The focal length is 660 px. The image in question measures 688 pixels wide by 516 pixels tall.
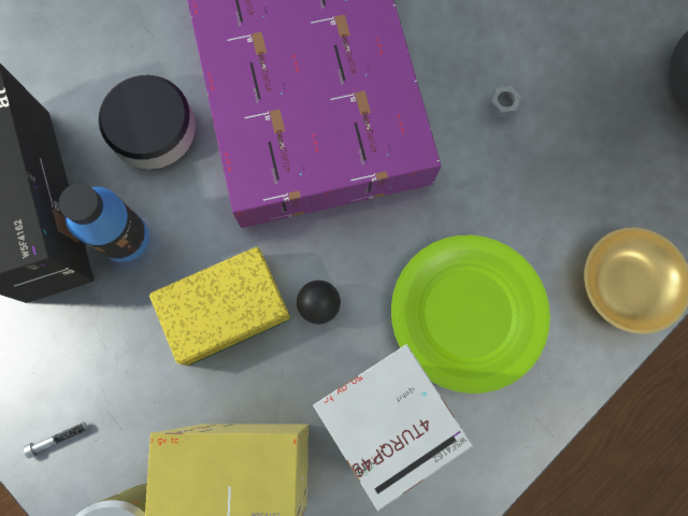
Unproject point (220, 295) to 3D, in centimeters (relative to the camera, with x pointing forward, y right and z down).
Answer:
(57.9, -10.8, 3.2)

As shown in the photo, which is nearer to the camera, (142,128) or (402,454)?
(402,454)

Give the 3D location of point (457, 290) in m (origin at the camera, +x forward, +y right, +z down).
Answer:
(0.616, 0.105, 0.031)

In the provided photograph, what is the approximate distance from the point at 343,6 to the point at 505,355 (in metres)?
0.356

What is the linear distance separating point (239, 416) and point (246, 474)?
0.181 meters

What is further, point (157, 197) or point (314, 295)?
point (157, 197)

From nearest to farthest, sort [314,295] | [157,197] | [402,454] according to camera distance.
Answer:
[402,454]
[314,295]
[157,197]

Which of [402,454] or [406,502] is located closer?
[402,454]

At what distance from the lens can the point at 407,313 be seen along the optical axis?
603mm

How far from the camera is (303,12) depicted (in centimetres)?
61.9

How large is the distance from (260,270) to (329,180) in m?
0.100

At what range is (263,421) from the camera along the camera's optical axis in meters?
0.593

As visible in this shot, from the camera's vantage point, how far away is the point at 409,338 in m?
0.598

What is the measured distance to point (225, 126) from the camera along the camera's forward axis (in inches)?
23.39

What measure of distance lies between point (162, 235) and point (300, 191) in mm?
146

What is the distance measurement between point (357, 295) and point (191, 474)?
251 millimetres

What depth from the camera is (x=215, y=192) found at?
637mm

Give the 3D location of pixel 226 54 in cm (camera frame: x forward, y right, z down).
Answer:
(60.9, -10.8, -18.7)

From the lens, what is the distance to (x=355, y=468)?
39.7 centimetres

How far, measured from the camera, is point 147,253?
62.4cm

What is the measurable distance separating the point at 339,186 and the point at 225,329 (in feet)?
0.523

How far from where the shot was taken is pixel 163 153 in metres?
0.612

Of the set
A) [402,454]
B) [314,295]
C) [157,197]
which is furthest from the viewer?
[157,197]
